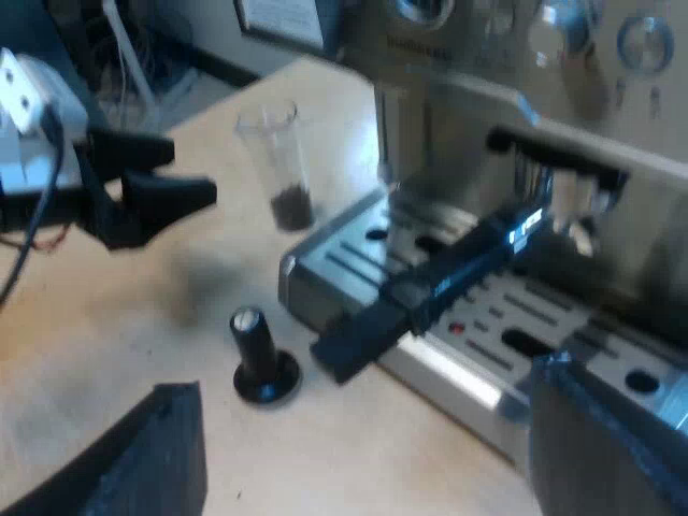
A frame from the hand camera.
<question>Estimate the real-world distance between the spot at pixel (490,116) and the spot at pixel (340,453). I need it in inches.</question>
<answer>10.0 inches.</answer>
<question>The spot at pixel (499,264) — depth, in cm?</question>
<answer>33.9 centimetres.</answer>
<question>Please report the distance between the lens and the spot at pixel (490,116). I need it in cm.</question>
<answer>28.7 centimetres.</answer>
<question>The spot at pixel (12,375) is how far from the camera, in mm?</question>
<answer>540 millimetres.</answer>
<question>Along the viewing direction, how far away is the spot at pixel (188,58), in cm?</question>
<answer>255.1 centimetres.</answer>
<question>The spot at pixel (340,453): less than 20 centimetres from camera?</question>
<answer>No.</answer>
